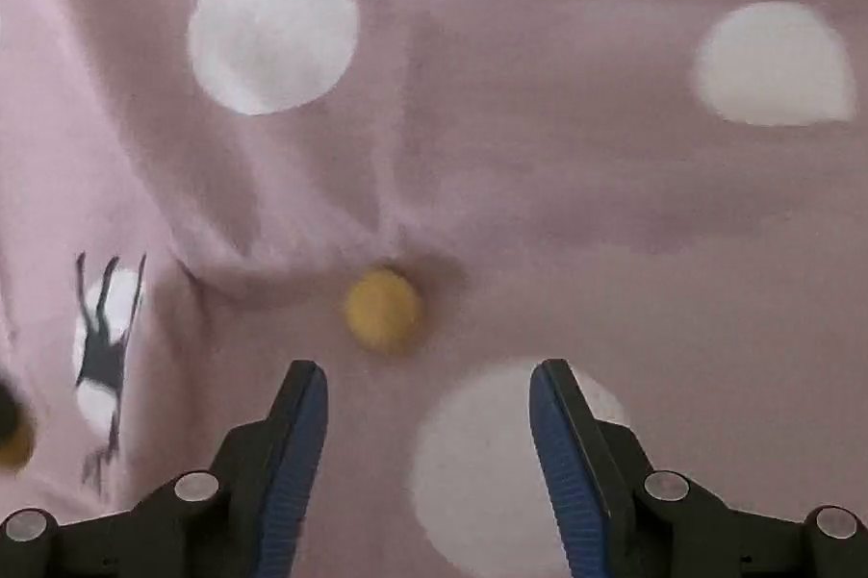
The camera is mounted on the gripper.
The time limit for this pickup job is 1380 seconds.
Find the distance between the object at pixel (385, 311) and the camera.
0.193 metres.
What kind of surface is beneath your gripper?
Pink fabric with large white spots
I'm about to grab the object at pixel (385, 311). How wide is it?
I'd put it at 0.029 metres.
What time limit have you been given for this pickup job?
1380 seconds
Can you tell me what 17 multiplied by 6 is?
102
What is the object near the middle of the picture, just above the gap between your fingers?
It is a small, round, yellow ball-like object.
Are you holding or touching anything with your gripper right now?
No, your gripper is open with nothing between its fingers.
